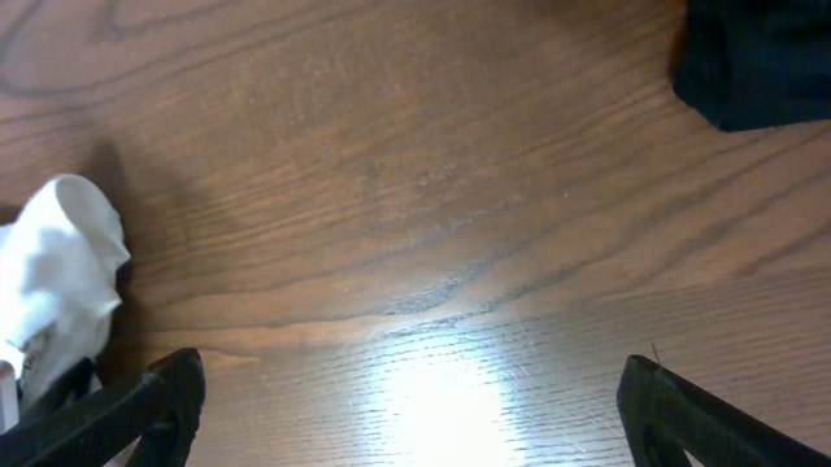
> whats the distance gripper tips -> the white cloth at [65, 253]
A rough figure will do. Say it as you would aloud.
twenty-eight centimetres
